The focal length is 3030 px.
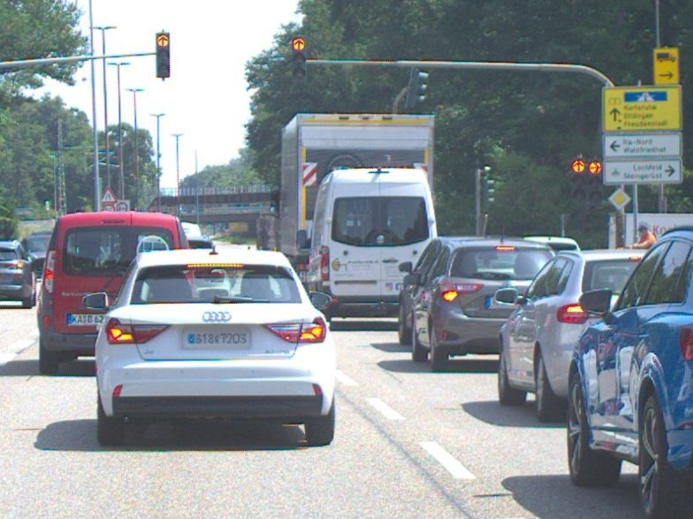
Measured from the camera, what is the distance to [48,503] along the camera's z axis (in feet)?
56.4

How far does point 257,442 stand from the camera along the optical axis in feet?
73.2

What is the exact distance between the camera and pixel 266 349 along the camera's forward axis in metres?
21.1

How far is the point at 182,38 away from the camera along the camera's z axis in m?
75.8

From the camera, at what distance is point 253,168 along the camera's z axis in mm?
57472

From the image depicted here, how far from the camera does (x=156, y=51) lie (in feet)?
250

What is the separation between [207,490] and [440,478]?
1.64 meters

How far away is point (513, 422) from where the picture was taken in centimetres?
2505

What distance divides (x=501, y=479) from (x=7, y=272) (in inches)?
1801

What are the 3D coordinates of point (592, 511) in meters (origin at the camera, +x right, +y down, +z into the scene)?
(1.37, 1.40, 17.06)

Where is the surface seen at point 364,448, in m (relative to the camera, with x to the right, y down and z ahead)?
(0.13, 1.34, 21.59)

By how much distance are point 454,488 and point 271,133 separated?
39130 millimetres

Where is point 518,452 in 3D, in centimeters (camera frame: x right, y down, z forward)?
(121, 135, 2146)

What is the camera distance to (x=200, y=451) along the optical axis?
21.4 m

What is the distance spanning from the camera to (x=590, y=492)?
18.3 meters
